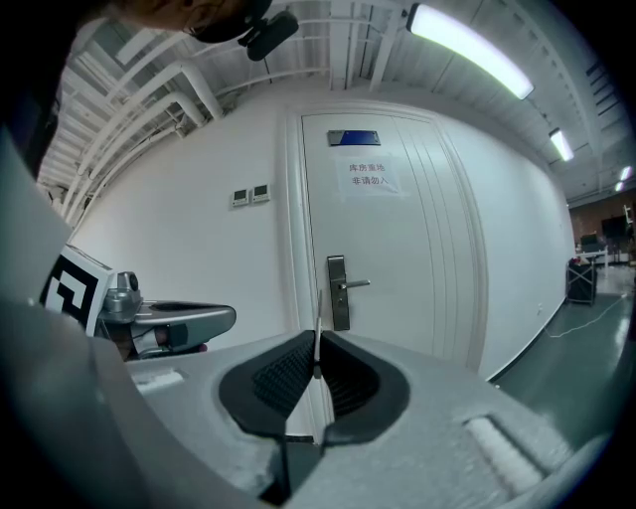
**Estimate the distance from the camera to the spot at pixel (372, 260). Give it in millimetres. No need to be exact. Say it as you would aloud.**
six hundred thirty-nine millimetres

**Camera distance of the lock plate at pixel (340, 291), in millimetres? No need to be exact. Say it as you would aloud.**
six hundred twenty-five millimetres

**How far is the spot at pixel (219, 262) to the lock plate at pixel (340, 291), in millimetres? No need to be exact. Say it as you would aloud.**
five hundred eighty-four millimetres

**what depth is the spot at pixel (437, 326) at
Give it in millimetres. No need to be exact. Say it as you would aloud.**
six hundred two millimetres

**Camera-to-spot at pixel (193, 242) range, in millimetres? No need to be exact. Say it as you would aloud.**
six hundred fifty-five millimetres

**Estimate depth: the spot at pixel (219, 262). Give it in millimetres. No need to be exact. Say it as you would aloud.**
six hundred forty-four millimetres

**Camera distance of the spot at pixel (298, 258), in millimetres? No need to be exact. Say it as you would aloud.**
six hundred thirty-three millimetres

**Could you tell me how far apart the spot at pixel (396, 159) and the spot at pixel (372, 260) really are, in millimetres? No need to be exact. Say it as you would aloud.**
five hundred sixty-one millimetres

